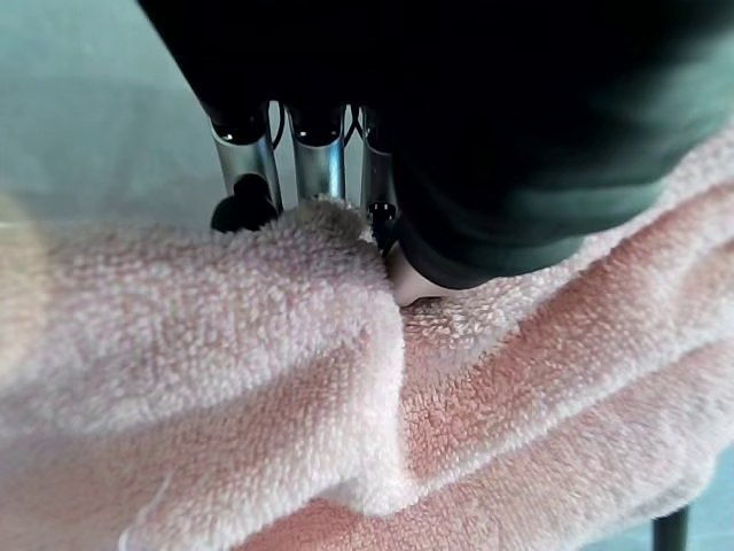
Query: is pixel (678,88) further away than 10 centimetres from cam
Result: no
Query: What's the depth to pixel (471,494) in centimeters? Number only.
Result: 11
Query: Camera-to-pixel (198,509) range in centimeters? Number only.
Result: 10
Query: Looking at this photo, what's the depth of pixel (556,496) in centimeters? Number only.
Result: 11
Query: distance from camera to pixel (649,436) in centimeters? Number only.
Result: 11
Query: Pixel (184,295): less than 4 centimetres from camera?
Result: no
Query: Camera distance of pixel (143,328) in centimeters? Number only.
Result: 10
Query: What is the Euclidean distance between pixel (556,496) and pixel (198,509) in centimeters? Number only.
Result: 10
